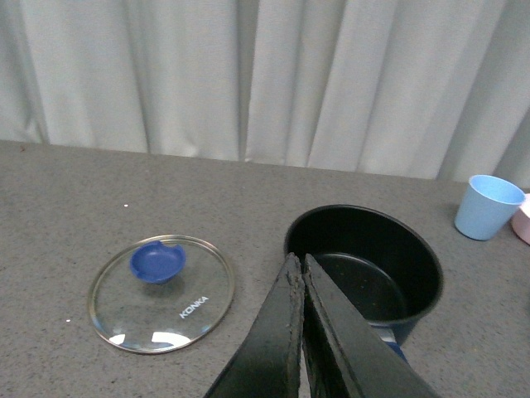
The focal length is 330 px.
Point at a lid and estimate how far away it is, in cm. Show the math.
Location: (162, 292)
Edge pixels: (95, 327), (226, 261)
Apparent span = √((226 − 95)² + (327 − 261)²) = 147 px
True span ≈ 16.7 cm
Depth = focal length × true span / apparent span = 330 × 16.7 / 147 = 37.5 cm
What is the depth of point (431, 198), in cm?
61.5
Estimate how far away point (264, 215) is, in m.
0.535
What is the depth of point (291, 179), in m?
0.631
